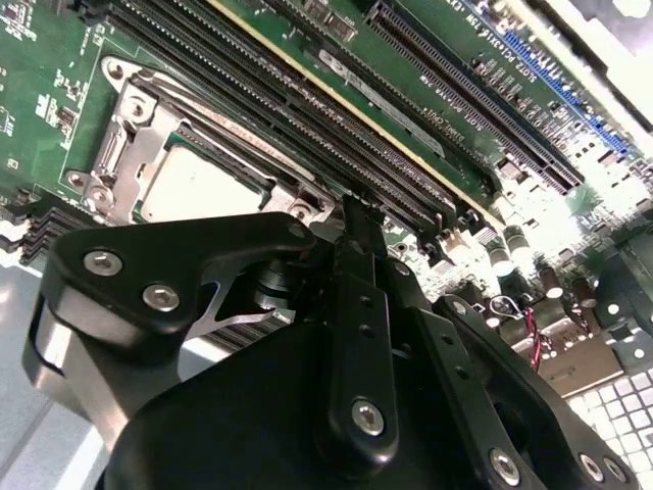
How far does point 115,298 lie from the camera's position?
0.07 m

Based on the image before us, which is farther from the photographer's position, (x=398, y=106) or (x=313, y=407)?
(x=398, y=106)

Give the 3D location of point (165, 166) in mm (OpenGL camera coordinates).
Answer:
(-60, 29, -152)

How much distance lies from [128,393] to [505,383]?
82 mm

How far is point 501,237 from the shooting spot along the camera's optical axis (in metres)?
0.16

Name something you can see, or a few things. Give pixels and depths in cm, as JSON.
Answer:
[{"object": "cpu", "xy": [199, 184], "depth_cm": 15.5}]

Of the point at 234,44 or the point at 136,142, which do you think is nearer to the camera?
the point at 234,44

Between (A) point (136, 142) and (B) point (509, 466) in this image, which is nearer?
(B) point (509, 466)

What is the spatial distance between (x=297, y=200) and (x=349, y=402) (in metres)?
0.10

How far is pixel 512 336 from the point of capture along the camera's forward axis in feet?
0.60

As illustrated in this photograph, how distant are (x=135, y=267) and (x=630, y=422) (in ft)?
0.56

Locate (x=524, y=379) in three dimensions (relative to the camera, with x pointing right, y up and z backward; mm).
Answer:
(47, -32, -95)

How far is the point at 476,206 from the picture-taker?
0.14 m

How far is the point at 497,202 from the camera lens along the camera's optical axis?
13.2cm

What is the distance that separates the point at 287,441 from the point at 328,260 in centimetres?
6.4

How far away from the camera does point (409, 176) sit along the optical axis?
0.481 feet

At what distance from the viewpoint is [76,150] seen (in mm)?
160

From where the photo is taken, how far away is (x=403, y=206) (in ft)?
0.51
